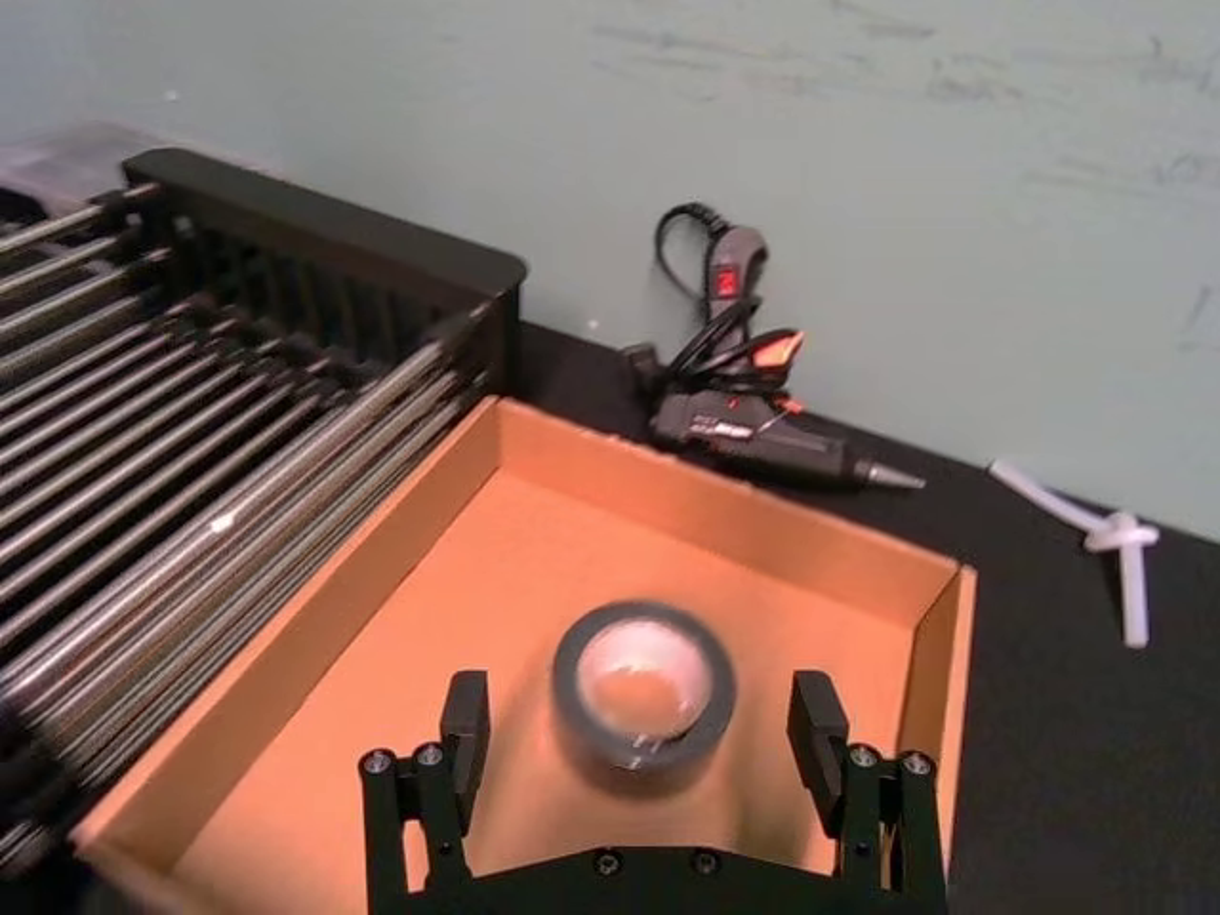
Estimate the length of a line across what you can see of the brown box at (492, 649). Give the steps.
Physical size ~ 23.9 cm
Edge pixels: (221, 673), (971, 608)
Size in pixels = sqrt((971 - 221)**2 + (673 - 608)**2) = 753 px
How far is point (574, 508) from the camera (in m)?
0.329
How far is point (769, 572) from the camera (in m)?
0.308
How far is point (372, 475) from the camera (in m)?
0.269
